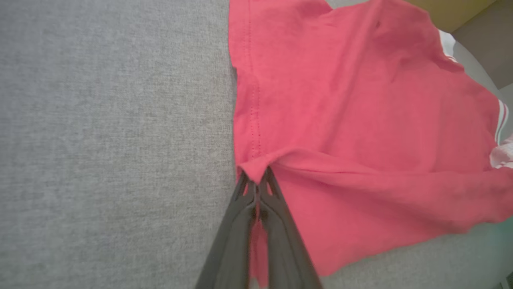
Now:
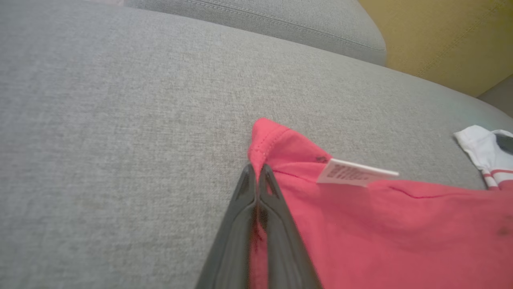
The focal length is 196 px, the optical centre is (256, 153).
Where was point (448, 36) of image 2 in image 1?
out of view
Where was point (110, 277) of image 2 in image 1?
[159, 41]
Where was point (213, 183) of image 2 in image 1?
[211, 14]
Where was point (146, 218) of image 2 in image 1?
[174, 21]
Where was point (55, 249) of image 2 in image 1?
[126, 25]
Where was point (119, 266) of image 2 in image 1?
[163, 37]
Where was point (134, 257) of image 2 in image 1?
[170, 36]
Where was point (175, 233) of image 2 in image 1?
[191, 31]
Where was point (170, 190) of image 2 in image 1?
[186, 12]
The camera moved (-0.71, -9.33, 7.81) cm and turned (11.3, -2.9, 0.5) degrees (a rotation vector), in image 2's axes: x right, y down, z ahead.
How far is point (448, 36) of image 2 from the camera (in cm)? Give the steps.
In image 1: out of view, so can't triangulate
Depth by eye ≈ 39.0 cm
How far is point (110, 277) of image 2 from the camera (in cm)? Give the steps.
In image 1: (159, 41)
Lens distortion: too large to triangulate
Depth by eye ≈ 6.8 cm
